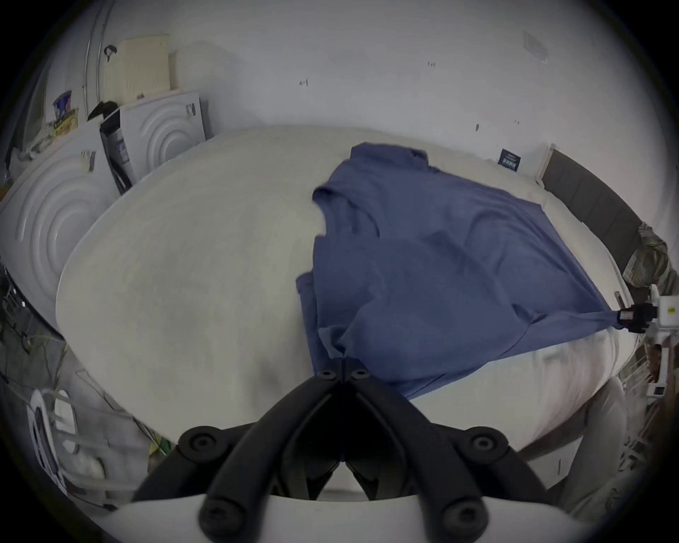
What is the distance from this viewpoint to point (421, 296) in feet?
0.582

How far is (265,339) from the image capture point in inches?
6.13

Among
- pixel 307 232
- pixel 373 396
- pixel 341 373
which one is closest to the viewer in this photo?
pixel 373 396

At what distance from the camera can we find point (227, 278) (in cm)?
19.3

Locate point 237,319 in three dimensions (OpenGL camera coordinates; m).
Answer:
(-0.093, -0.043, -0.165)

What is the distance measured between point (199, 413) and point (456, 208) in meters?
0.417

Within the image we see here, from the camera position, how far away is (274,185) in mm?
328

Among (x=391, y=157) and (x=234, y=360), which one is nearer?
(x=234, y=360)

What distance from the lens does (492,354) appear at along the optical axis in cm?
14.6

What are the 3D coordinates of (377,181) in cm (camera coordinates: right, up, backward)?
(6.5, 15.7, -32.4)

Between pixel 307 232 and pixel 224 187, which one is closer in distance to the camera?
pixel 307 232

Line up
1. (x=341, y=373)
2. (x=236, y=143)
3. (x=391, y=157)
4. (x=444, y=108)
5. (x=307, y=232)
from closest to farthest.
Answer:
(x=341, y=373), (x=307, y=232), (x=391, y=157), (x=236, y=143), (x=444, y=108)

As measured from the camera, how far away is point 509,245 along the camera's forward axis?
246 mm

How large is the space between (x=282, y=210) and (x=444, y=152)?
79.7 cm

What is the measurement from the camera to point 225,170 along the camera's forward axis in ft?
1.259

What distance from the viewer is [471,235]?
0.249 meters

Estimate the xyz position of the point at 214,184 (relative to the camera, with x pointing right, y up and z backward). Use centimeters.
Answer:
(-25.8, 18.1, -33.8)

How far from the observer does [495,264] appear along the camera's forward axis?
0.218m

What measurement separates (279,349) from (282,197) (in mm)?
239

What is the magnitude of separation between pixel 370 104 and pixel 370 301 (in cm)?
111.2

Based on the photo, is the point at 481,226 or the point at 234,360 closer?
the point at 234,360

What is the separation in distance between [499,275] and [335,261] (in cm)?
20.9

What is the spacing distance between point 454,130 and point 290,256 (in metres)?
1.208
